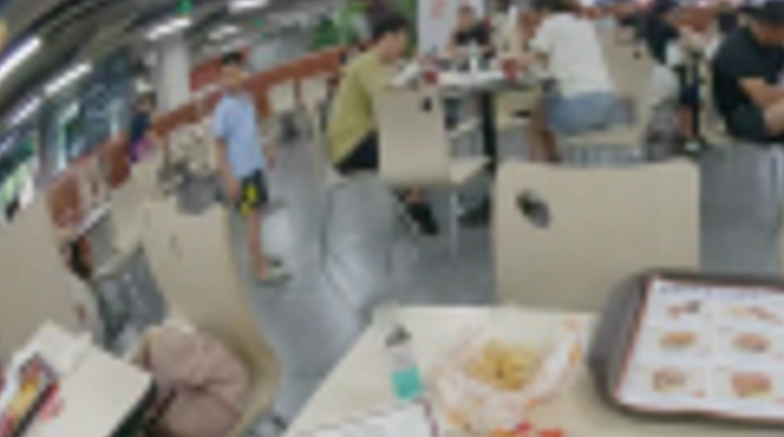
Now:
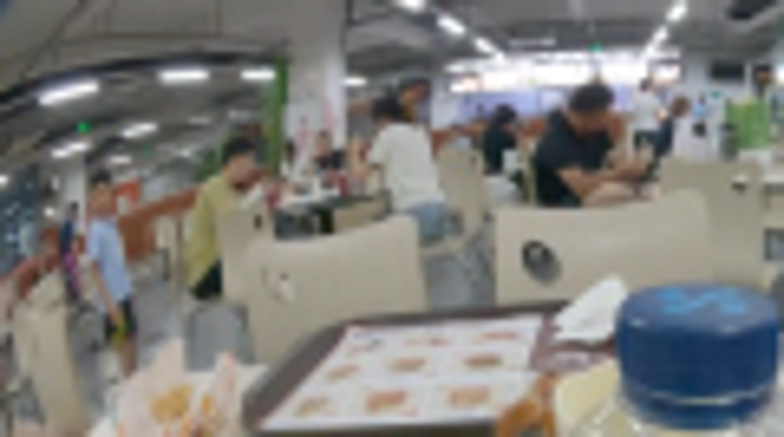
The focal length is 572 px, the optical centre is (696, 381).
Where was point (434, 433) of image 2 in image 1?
out of view
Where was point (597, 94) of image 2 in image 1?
out of view
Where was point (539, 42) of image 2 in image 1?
out of view
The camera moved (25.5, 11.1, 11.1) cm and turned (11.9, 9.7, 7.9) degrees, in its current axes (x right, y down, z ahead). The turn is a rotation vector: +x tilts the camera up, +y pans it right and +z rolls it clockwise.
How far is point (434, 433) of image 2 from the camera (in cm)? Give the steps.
Match in image 1: out of view, so can't triangulate
Depth by eye ≈ 44.4 cm
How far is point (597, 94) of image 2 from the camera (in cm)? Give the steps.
Match in image 1: out of view, so can't triangulate
Depth by eye ≈ 245.8 cm
